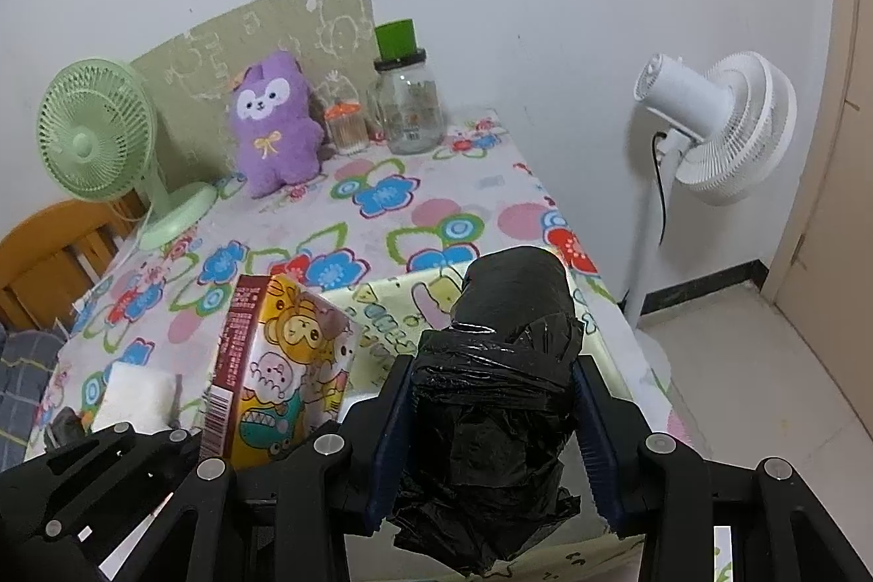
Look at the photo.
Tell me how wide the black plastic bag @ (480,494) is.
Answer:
4.1 centimeters.
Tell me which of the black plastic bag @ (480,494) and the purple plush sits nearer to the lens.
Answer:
The black plastic bag.
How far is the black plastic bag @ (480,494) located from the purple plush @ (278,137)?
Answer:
55.5 centimeters.
